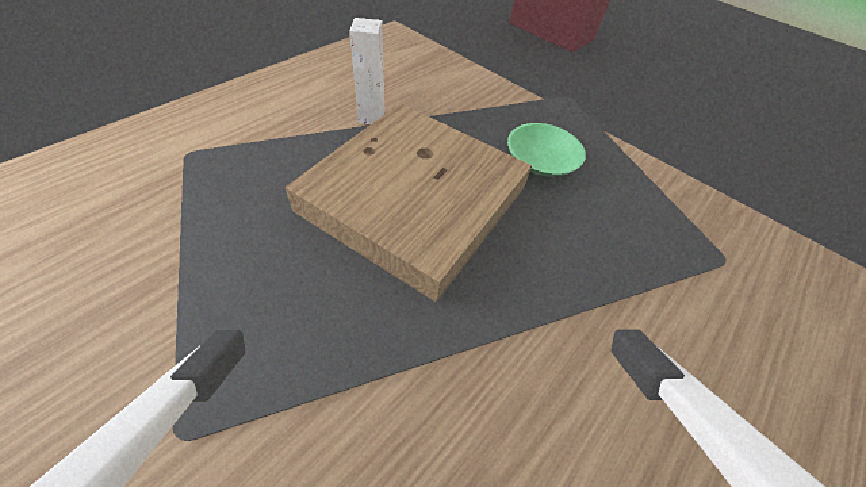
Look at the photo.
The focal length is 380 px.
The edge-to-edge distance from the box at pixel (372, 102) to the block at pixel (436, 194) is 0.7 in.
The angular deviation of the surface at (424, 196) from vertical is 90°.
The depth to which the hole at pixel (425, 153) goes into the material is 0.3 in.
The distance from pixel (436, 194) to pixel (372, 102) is 6.4 in.
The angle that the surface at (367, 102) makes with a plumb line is 0°.
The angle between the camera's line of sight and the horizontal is 53°.
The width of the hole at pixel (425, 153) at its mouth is 0.7 in.
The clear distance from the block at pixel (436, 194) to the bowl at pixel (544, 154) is 0.4 in.
